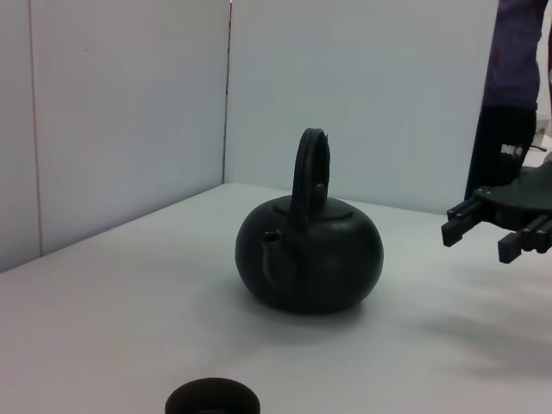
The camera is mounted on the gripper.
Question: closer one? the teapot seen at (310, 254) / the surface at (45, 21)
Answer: The teapot seen at (310, 254).

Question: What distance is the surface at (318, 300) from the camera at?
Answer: 43.7 cm.

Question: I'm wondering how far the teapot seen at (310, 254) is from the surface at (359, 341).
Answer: 8.1 cm.

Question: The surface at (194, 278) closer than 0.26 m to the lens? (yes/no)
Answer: No.

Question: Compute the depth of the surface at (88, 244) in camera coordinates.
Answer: 60.6 cm.

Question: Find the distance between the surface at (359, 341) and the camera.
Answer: 42.5 cm.

